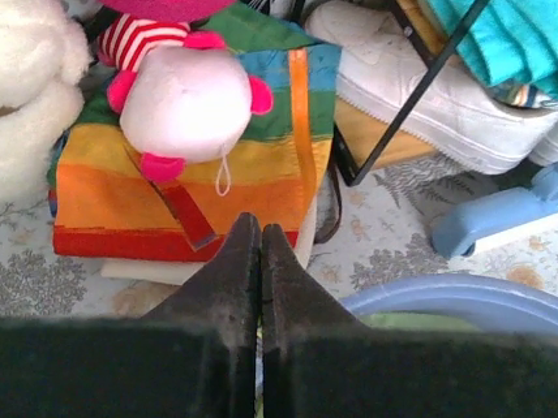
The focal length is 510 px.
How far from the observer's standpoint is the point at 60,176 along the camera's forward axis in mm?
448

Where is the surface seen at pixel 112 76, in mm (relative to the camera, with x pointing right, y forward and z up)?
(-175, 520, 140)

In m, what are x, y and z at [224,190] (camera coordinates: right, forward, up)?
(-0.052, 0.485, 0.018)

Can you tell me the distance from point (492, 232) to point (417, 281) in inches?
13.10

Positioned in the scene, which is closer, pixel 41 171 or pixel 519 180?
pixel 41 171

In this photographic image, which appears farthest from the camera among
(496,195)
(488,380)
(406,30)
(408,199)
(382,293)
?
(408,199)

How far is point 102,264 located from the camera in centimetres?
46.7

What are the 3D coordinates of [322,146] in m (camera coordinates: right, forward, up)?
(0.046, 0.539, 0.067)

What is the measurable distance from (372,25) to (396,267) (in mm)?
268

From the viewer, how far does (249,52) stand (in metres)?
0.534

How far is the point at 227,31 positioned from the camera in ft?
1.723

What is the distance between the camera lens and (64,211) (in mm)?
439

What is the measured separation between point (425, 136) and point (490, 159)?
0.073 metres

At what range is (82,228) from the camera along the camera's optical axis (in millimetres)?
439

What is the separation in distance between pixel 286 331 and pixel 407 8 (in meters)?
0.393

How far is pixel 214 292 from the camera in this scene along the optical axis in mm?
92

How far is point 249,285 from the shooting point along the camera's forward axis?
9.6cm

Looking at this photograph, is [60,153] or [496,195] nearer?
[60,153]

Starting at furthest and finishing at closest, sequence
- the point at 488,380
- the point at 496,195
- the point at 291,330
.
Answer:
the point at 496,195 > the point at 291,330 > the point at 488,380

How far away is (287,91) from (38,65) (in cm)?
25.3

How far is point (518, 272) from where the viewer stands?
57.0cm
